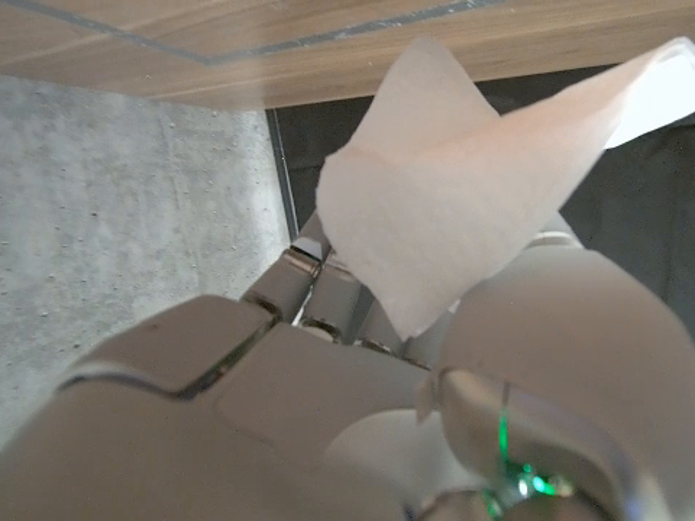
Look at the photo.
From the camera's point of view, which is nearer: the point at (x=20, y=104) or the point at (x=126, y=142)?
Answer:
the point at (x=20, y=104)
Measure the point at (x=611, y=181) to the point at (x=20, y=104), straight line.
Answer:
0.724 m
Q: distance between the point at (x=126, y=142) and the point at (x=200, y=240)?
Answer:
0.170 m
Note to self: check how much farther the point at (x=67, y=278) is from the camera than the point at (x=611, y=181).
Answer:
0.071 m
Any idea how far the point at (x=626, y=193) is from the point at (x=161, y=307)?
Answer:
0.713 m
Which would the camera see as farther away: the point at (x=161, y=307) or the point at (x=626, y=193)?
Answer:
the point at (x=161, y=307)
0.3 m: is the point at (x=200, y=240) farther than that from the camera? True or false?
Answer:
true
